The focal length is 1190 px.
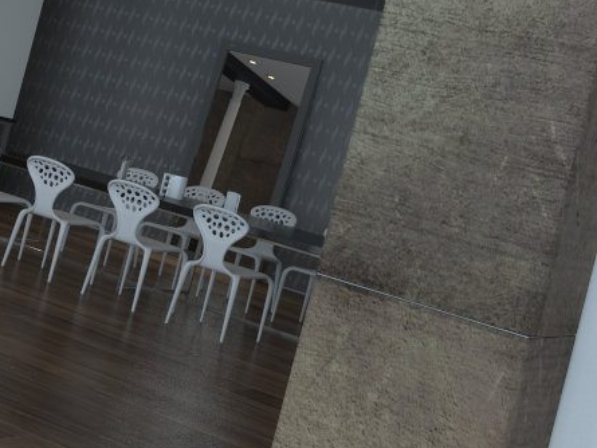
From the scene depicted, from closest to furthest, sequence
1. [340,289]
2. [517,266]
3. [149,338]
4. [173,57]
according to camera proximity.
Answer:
[517,266], [340,289], [149,338], [173,57]

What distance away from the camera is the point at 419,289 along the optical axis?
2.59 m

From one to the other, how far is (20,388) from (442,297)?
3056 millimetres

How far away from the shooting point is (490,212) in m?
2.53

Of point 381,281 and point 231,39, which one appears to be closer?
point 381,281

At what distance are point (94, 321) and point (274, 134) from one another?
16.3 feet

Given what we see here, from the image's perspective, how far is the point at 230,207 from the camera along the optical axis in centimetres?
889

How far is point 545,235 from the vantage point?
2.47 meters

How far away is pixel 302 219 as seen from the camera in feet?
38.7

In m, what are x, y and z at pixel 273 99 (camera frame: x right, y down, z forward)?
(-0.26, -1.25, 11.95)

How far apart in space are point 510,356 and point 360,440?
1.27ft

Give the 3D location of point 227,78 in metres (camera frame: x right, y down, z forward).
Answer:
(-0.73, -1.50, 12.22)

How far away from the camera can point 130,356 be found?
21.3 feet

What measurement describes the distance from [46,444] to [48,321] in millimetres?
2489

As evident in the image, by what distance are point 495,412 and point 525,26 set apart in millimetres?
815

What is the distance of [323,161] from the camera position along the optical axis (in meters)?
11.7

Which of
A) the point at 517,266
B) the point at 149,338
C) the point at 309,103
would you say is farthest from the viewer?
the point at 309,103

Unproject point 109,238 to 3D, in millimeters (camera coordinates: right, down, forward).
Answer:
(-1287, 93, 8125)

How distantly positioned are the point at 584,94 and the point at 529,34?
180mm

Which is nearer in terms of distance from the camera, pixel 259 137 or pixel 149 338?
pixel 149 338

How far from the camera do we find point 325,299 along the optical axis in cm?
269

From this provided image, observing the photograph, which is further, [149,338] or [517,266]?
[149,338]

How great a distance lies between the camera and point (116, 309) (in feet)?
25.9
